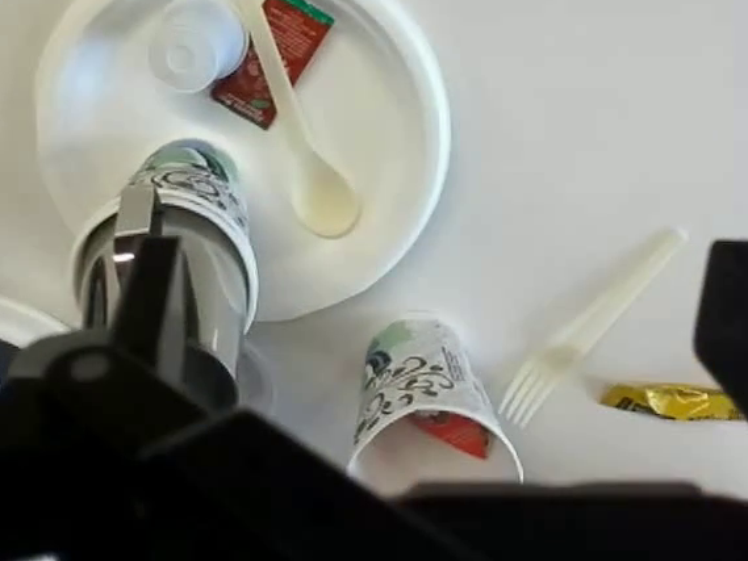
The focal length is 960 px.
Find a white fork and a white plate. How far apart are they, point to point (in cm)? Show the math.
White fork: at (544, 369), depth ≈ 58.5 cm
White plate: at (370, 87), depth ≈ 52.3 cm
Difference across the image ≈ 20.1 cm
Depth difference = 58.5 - 52.3 = 6.2 cm
Distance = √(difference across the image² + depth difference²) = √(20.1² + 6.2²) = 21.0 cm
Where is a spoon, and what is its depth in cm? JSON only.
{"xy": [322, 192], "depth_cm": 54.1}
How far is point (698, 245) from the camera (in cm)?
54.6
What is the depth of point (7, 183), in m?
0.563
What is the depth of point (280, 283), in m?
0.567
